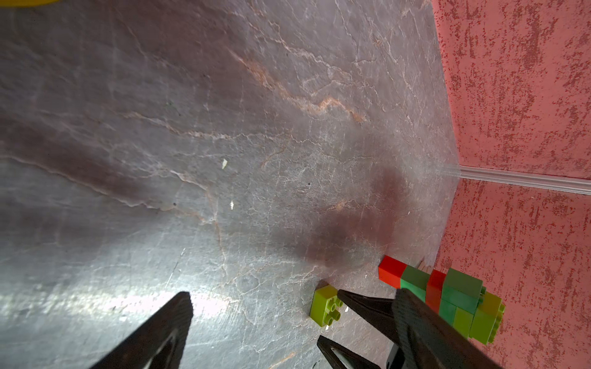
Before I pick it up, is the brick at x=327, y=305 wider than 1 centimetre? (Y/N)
Y
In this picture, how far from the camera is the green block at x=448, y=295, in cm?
29.2 centimetres or so.
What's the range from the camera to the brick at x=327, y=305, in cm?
About 23.7 centimetres.
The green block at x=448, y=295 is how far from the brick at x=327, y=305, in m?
Somewhere around 0.190 metres.
